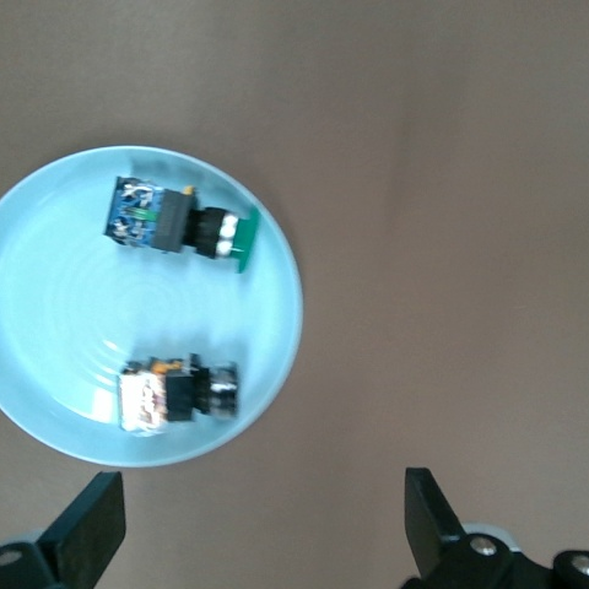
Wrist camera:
### How much up or down, in gripper terms, separates the jaws' aim from the pale blue round dish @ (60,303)? [meters]
0.050 m up

### Is the pale blue round dish on the left or right of the gripper as seen in the photo?
left

### How deep is the pale blue round dish relative to the fingertips, in the gripper's pointing direction? [meters]
0.117 m

